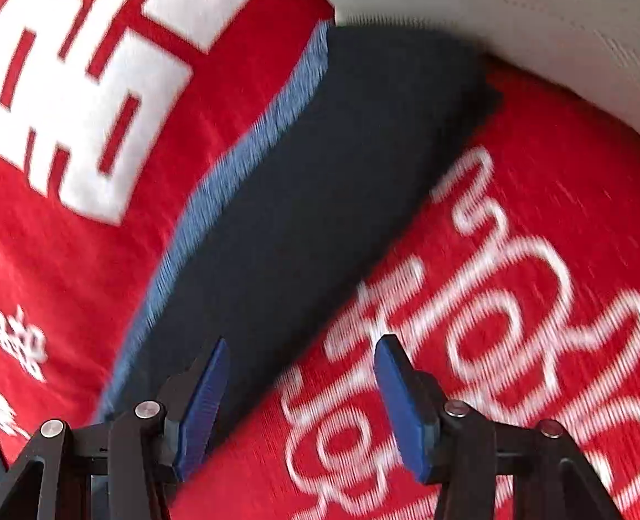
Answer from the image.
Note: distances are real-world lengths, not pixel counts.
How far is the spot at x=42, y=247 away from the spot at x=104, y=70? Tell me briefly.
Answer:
Somewhere around 7.4 in.
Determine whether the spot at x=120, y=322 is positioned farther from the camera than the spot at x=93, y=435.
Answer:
Yes.
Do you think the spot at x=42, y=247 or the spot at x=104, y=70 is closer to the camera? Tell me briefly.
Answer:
That's the spot at x=104, y=70.
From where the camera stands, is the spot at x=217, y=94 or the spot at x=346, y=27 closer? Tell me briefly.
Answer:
The spot at x=346, y=27, I think.
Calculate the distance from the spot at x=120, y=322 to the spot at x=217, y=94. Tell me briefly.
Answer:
10.3 in
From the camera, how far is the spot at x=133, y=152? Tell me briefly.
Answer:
Looks like 9.5 in.
